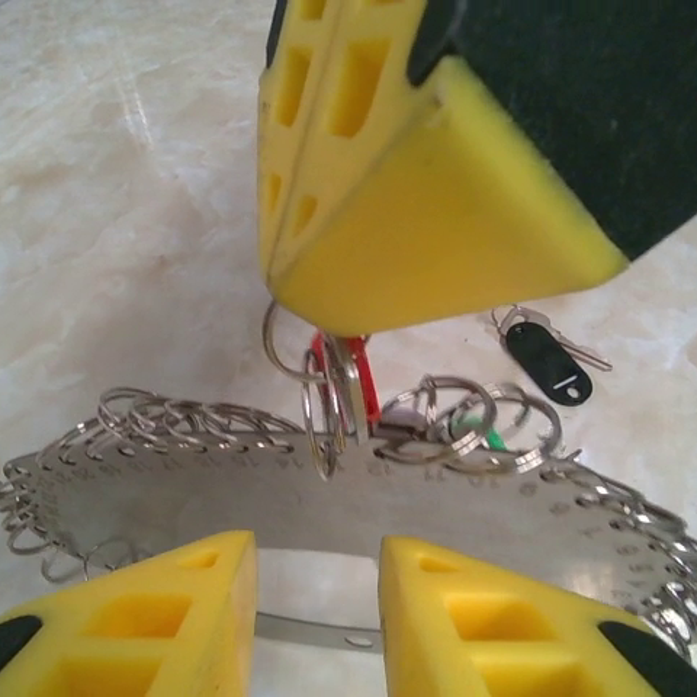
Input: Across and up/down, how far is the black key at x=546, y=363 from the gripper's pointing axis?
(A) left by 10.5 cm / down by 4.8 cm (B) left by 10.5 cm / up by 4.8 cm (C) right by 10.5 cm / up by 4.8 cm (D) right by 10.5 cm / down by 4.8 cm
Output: D
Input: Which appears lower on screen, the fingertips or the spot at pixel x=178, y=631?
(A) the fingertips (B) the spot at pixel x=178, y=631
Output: B
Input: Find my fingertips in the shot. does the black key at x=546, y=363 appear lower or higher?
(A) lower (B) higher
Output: B
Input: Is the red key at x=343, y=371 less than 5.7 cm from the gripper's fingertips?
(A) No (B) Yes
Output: B
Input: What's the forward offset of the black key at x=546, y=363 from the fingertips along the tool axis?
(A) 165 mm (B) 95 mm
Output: A
